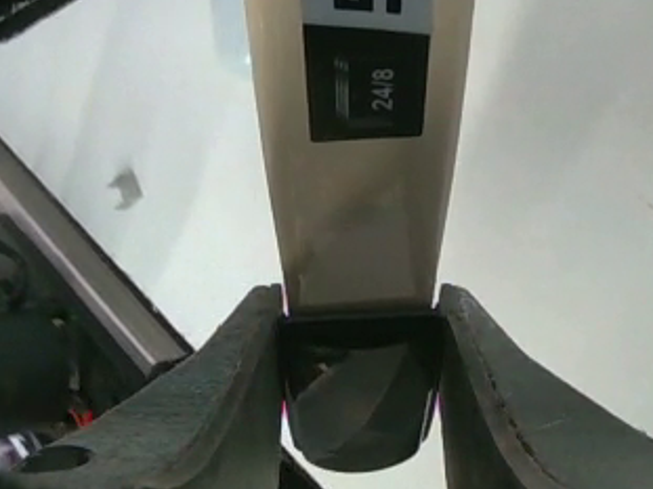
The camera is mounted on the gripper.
The distance from the surface at column 567, row 116 to the surface at column 507, row 179 is 0.030 meters.
The camera's distance to the surface at column 286, row 3 comes out to 0.096 meters.
The distance between the lens and the surface at column 567, row 116 is 0.257 meters.
From the surface at column 26, row 74 to the surface at column 532, row 443 it is 0.453 meters.
Looking at the surface at column 507, row 179 and the surface at column 103, row 59, the one further back is the surface at column 103, row 59.
The surface at column 423, row 487 and the surface at column 286, row 3 sit about 0.244 meters from each other.
